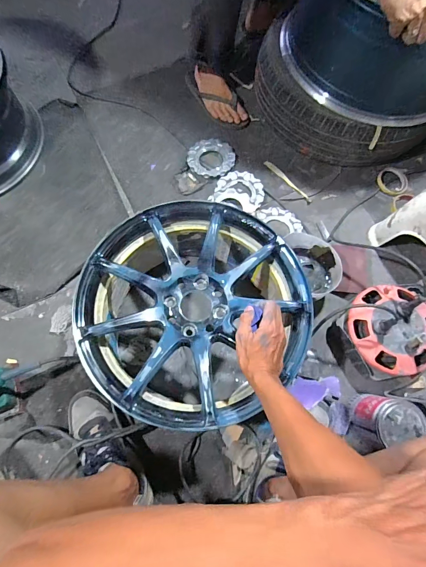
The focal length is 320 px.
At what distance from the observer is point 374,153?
866 mm

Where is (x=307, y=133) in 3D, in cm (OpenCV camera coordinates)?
(25.4, -40.4, 86.6)

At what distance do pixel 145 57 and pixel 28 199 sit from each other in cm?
60.7

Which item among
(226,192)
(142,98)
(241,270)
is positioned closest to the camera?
(241,270)

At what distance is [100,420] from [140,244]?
1.229 feet

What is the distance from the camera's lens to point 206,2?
773 millimetres

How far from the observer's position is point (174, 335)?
23.14 inches

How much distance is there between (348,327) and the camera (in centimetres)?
72.8

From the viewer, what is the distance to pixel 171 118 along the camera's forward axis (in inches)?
38.80

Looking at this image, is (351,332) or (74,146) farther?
(74,146)

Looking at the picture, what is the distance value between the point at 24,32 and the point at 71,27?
0.16m

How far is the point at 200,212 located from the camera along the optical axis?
687 millimetres

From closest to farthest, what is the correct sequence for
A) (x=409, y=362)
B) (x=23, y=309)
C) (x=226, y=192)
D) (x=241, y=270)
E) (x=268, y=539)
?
1. (x=268, y=539)
2. (x=241, y=270)
3. (x=409, y=362)
4. (x=23, y=309)
5. (x=226, y=192)

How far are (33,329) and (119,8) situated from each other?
1.16 meters

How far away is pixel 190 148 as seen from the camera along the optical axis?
0.95 metres

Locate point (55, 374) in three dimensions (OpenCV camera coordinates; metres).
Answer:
(-0.355, 0.207, 0.730)

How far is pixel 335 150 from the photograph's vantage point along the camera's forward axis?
868mm

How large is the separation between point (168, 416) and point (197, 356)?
10.6cm

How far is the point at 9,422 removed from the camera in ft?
2.27

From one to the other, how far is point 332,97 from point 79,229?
0.75m

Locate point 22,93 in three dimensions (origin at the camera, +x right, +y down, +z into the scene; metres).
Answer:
(-0.567, -0.565, 0.959)

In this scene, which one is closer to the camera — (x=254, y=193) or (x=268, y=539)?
(x=268, y=539)

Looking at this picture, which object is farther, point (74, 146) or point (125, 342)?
point (74, 146)
